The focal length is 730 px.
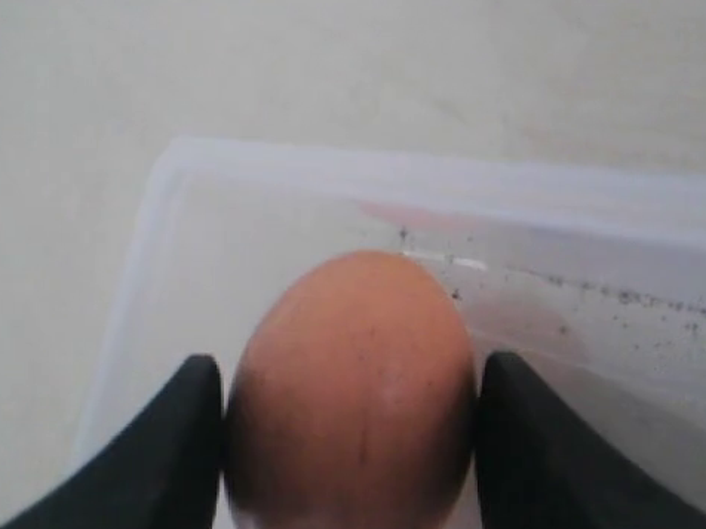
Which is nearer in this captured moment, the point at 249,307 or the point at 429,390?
the point at 429,390

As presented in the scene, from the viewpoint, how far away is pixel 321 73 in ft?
0.67

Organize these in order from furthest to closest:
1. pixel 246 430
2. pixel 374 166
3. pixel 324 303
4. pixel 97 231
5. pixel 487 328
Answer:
1. pixel 97 231
2. pixel 374 166
3. pixel 487 328
4. pixel 324 303
5. pixel 246 430

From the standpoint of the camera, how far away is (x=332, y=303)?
0.12 metres

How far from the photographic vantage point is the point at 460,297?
155 millimetres

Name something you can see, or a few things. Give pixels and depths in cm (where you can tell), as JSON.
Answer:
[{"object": "brown egg", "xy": [350, 412], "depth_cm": 10.4}, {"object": "clear box", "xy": [476, 177]}]

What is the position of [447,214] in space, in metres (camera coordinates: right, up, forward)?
(0.021, 0.011, 0.163)

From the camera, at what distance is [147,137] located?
269mm

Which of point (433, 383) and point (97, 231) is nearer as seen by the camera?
point (433, 383)

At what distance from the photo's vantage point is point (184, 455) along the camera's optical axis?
8.9 cm

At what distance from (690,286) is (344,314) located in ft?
0.19

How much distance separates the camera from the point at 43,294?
0.30 meters

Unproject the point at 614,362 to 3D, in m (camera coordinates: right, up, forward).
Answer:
(0.046, -0.017, 0.130)

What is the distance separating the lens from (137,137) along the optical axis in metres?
0.28

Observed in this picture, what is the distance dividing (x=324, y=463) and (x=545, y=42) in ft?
0.33

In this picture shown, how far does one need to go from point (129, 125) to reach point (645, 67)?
20.4 centimetres

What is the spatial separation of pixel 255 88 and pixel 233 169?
0.088 ft

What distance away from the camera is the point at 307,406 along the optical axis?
106 mm
